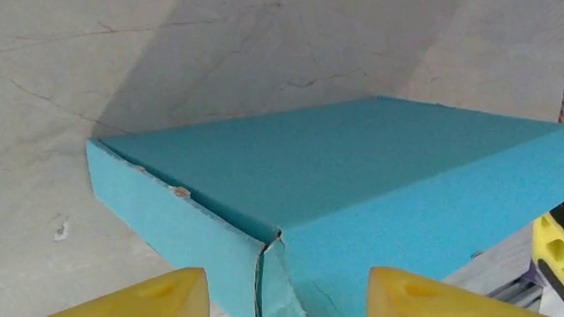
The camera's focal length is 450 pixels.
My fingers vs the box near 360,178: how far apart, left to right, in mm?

Right: 24 millimetres.

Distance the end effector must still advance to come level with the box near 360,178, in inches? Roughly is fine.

~2 inches.

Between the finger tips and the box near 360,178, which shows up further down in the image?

The finger tips.

